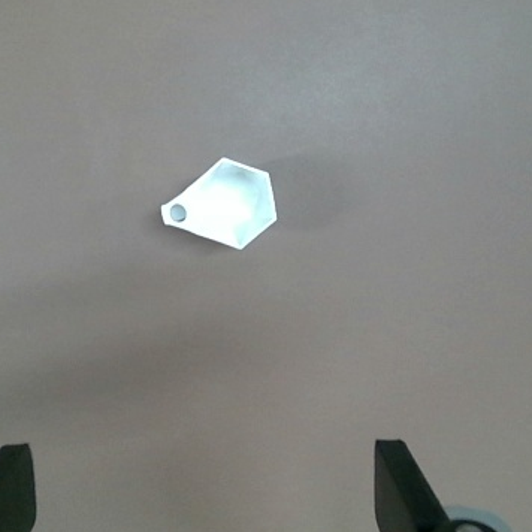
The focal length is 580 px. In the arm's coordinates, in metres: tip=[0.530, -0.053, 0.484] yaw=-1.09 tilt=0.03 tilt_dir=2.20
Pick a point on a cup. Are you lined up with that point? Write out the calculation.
Cup: pixel (220, 203)
Where the gripper would land: (240, 243)
Gap right in the image ≈ -0.018 m
Gap up in the image ≈ 0.047 m
Image right, in the arm's axes = (cos(yaw), sin(yaw)) = (cos(-1.09), sin(-1.09)) = (0.462, -0.887)
Image up, in the arm's axes = (-sin(yaw), cos(yaw)) = (0.887, 0.462)
Move = gap right * image right + gap up * image up = -0.018 * (0.462, -0.887) + 0.047 * (0.887, 0.462) = (0.033, 0.038) m
Goal = tip + move = (0.530, -0.053) + (0.033, 0.038) = (0.563, -0.015) m
Distance to move = sqrt(0.033^2 + 0.038^2) = 0.050 m
Lined up (within 0.02 m)? 0.050 >= 0.02, so no
